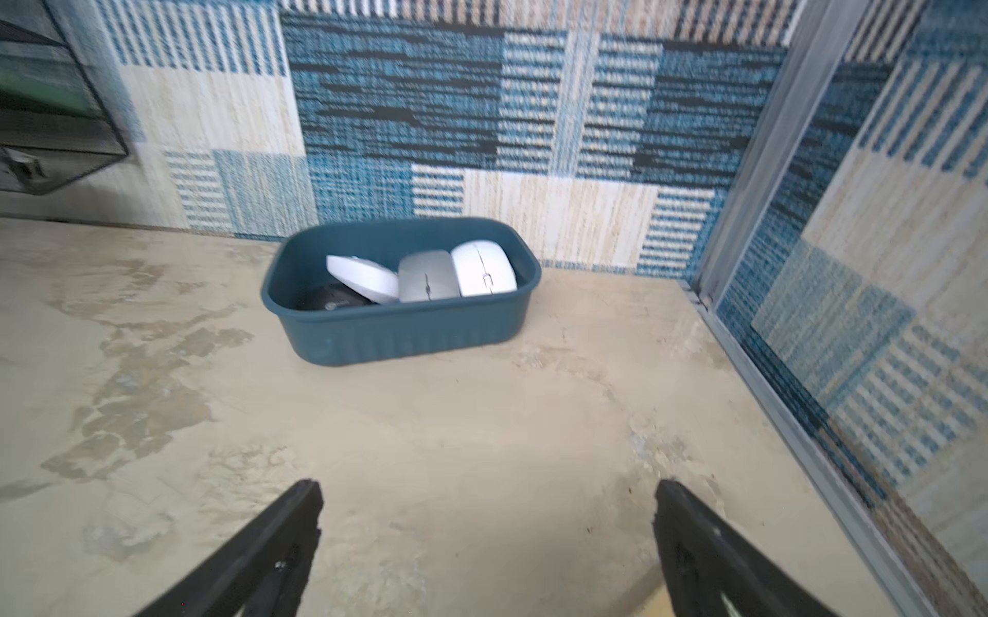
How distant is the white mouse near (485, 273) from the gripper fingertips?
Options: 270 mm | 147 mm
270 mm
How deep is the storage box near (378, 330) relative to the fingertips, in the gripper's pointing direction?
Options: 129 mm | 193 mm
193 mm
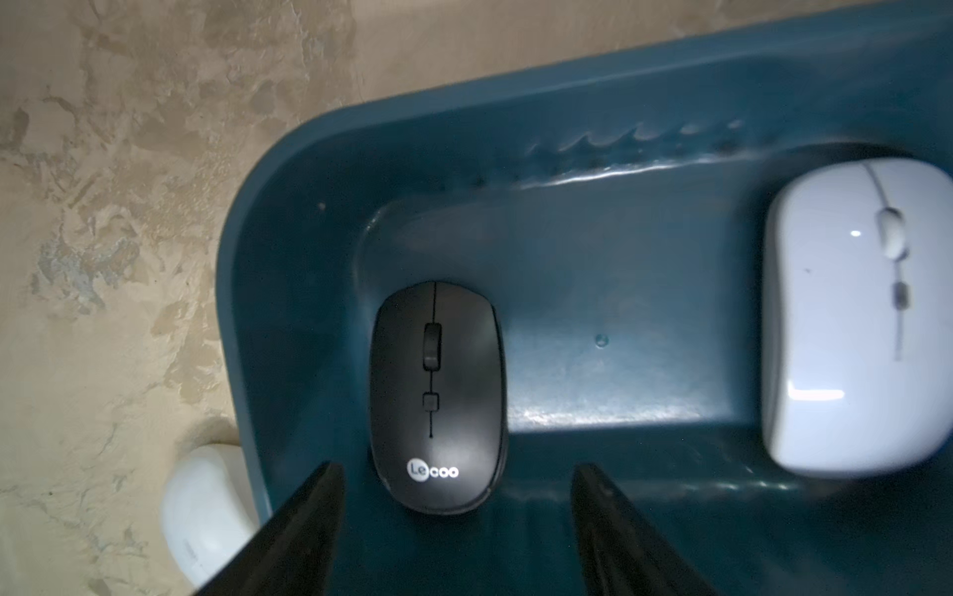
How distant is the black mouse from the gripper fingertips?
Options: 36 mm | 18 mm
36 mm
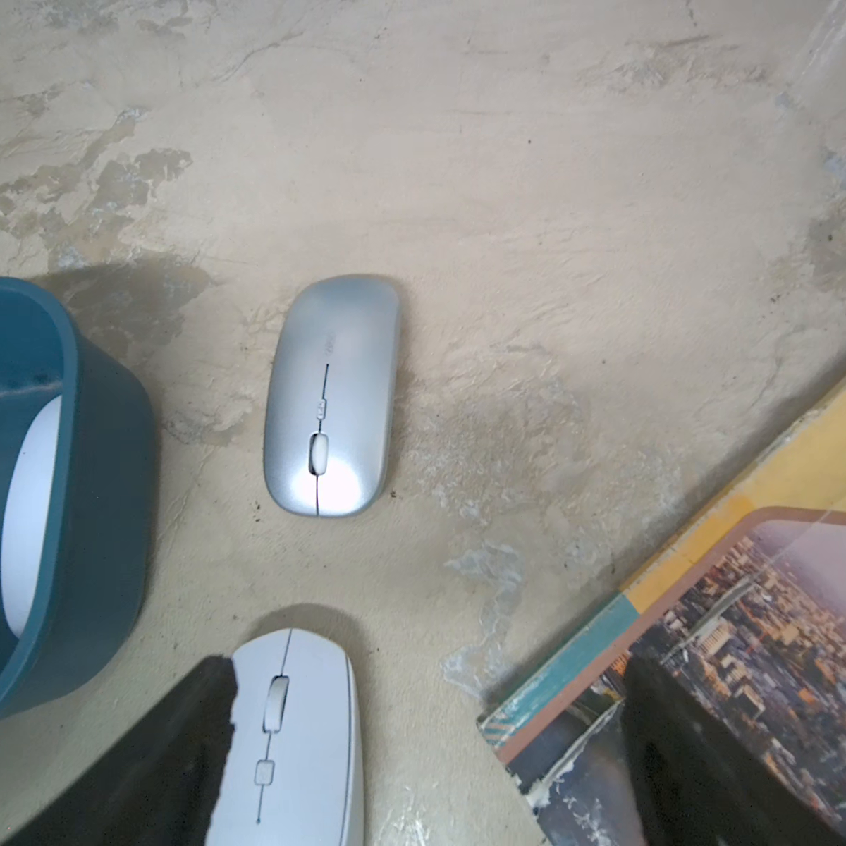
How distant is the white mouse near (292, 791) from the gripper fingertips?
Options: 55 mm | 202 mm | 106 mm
106 mm
